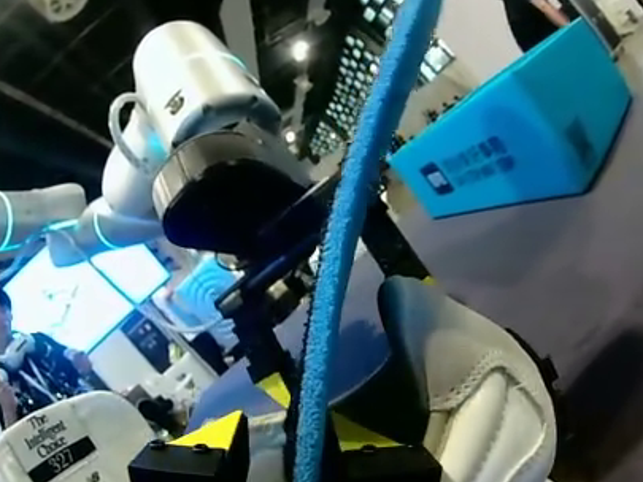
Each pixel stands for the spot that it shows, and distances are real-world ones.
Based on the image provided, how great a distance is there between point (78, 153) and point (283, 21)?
15.201ft

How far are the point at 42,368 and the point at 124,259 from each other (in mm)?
799

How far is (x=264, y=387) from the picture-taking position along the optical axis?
195 mm

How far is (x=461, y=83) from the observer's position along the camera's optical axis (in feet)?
19.127

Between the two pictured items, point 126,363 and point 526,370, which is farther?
point 126,363

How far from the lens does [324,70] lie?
7.306m

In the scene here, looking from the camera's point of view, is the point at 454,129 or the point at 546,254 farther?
the point at 454,129

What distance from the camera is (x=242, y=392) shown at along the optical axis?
53.9 cm

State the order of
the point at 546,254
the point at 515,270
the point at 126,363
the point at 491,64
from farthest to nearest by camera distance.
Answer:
1. the point at 491,64
2. the point at 126,363
3. the point at 515,270
4. the point at 546,254

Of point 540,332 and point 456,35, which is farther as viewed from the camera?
point 456,35

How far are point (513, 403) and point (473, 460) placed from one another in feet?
0.069

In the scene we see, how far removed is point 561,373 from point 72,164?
657.5 centimetres

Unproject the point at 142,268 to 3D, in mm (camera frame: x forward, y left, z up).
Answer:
(1664, 992, -130)

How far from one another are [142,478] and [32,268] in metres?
2.042

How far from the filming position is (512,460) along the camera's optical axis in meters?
0.071

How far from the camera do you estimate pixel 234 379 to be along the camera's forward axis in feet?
2.106

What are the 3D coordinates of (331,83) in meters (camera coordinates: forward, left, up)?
(7.382, -0.299, 3.795)

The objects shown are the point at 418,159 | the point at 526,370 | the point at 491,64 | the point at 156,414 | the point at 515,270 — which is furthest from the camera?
the point at 491,64

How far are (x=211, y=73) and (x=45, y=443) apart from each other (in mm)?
256

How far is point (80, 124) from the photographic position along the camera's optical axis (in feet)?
14.061

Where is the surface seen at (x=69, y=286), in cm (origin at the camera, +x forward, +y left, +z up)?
(144.8, 138.2, -20.0)

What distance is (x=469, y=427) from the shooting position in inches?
2.92

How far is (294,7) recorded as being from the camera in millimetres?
5538
